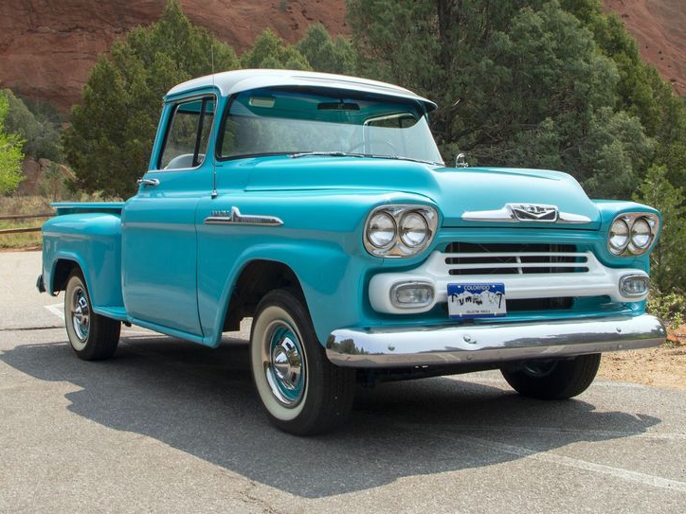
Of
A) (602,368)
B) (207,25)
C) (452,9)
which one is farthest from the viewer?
(207,25)

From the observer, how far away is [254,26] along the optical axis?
7291cm

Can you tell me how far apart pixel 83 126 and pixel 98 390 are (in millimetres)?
35489

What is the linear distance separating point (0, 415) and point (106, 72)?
1398 inches

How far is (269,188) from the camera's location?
526cm

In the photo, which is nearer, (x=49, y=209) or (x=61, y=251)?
(x=61, y=251)

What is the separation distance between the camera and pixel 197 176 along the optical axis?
592 centimetres

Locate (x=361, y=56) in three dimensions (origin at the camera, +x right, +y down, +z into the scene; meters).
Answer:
(0.49, -5.37, 23.81)

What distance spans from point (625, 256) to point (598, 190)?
56.0 ft

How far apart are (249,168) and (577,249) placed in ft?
6.59

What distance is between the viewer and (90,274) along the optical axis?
7202mm

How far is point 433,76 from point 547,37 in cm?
309

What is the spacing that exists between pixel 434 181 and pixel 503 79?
60.9ft

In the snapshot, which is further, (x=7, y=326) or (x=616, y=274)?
(x=7, y=326)

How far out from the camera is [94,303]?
7.15 meters

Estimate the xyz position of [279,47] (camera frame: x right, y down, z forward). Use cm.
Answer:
(-393, -1288, 5483)

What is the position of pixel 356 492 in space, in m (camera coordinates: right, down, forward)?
(0.06, 1.04, 3.92)

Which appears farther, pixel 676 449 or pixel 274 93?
pixel 274 93

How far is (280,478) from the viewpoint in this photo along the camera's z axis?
4142mm

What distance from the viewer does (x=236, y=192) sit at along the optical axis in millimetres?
5433

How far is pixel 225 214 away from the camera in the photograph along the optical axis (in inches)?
206

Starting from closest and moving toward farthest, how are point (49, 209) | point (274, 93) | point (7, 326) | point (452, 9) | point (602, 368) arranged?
point (274, 93) → point (602, 368) → point (7, 326) → point (452, 9) → point (49, 209)

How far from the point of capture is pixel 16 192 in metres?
60.3
